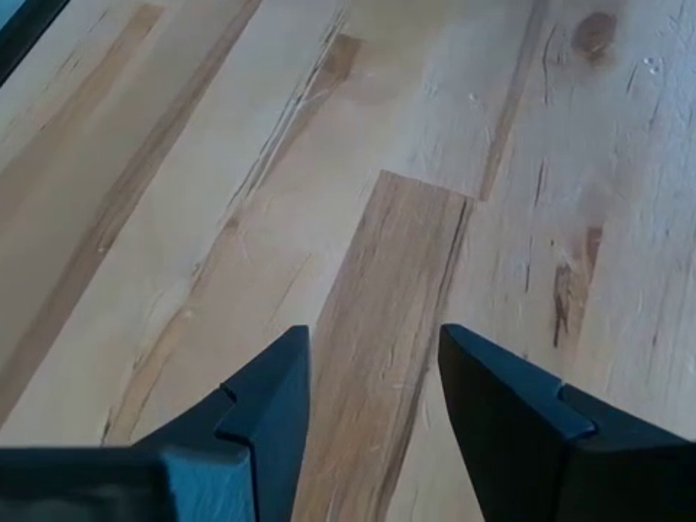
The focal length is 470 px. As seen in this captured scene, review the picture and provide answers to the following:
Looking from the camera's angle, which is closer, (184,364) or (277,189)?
(184,364)

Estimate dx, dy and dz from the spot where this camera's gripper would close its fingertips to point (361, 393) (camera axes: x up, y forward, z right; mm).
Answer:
(-27, 50, -4)

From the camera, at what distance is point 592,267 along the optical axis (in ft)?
0.571

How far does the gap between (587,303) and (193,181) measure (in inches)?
6.25

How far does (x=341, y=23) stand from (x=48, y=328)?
7.19 inches

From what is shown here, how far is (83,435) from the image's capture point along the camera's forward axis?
15.6 centimetres

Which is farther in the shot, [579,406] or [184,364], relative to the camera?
[184,364]

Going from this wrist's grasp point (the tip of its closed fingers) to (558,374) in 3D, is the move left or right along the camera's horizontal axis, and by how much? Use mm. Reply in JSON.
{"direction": "right", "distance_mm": 63}

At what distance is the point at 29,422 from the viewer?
15.8 centimetres

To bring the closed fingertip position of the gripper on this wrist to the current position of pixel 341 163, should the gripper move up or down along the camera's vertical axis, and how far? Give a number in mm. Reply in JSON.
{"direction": "up", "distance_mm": 59}

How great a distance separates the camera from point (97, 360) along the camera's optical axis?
16.6 centimetres

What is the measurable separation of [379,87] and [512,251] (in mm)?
93

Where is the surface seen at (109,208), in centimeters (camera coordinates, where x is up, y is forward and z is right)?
(2.2, 18.8, -9.7)

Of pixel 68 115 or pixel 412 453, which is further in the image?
pixel 68 115

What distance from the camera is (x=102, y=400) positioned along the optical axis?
0.526ft

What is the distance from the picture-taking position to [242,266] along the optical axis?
0.583 ft

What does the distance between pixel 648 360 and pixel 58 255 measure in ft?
0.724

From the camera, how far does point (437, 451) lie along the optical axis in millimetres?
152

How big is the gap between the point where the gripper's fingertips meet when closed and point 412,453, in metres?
0.063

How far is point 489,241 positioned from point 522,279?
1.9cm

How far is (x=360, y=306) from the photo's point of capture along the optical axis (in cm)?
17.1

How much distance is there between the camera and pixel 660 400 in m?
0.156

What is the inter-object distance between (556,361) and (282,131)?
0.140 m

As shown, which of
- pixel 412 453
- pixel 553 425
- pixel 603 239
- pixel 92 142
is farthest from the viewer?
pixel 92 142

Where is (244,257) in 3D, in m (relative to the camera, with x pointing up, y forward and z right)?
(0.001, 0.179, -0.040)

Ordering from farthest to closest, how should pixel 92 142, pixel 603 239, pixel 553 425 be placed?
pixel 92 142 > pixel 603 239 > pixel 553 425

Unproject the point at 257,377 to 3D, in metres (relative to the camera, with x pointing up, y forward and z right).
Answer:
(-0.019, 0.075, -0.015)
